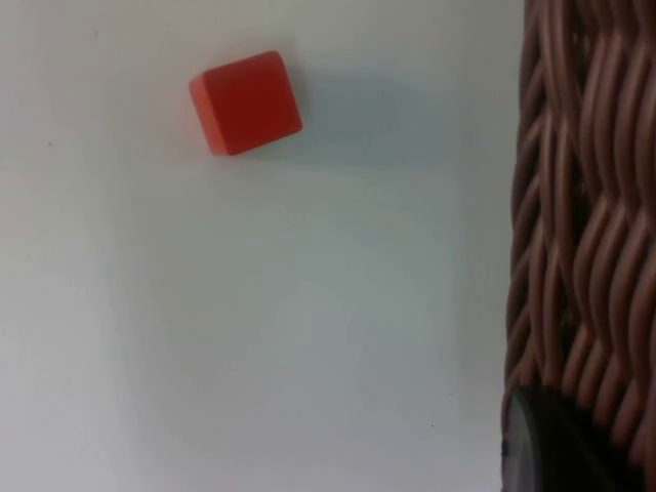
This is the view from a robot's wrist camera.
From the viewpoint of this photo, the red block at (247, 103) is 218 mm away.
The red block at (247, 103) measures 36 mm across.
